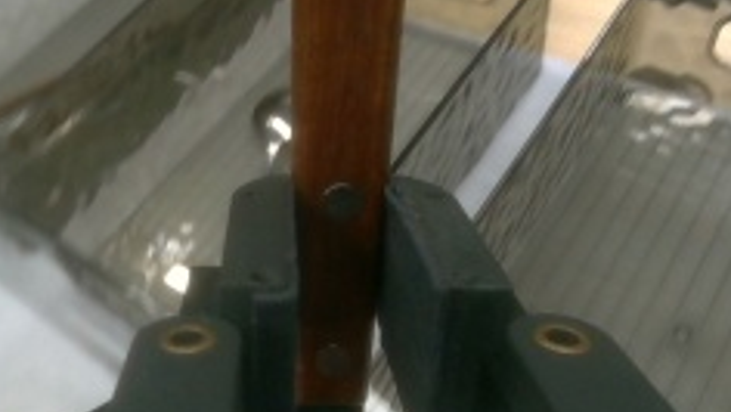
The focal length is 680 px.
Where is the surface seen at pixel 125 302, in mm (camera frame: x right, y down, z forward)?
(-108, 43, 294)

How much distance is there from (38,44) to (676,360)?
1.470ft

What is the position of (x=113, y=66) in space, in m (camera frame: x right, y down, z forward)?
(-0.137, -0.076, 0.350)

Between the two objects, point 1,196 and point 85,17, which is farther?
point 85,17

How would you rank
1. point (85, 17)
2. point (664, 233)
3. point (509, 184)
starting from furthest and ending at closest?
point (85, 17)
point (664, 233)
point (509, 184)

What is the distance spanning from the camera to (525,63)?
369mm

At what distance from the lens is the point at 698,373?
0.961 feet

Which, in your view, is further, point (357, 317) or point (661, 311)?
point (661, 311)

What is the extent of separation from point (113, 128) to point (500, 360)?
1.090 feet

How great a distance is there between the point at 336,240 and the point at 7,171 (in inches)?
11.36

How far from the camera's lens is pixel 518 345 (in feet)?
0.226

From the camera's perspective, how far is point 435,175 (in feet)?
1.037

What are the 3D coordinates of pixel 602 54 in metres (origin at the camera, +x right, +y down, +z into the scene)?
(0.104, -0.068, 0.314)

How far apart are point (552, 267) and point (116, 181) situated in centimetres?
23.7

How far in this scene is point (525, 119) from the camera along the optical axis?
1.252ft

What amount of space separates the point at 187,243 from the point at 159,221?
0.079ft

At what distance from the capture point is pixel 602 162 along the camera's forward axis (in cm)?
35.8

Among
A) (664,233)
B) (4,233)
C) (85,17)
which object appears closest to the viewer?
(664,233)

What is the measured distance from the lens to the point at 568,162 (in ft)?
1.106

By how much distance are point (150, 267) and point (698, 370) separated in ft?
0.836

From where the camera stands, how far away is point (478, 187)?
1.171ft

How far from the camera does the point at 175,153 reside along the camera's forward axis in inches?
15.29

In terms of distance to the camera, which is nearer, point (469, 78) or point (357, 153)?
point (357, 153)
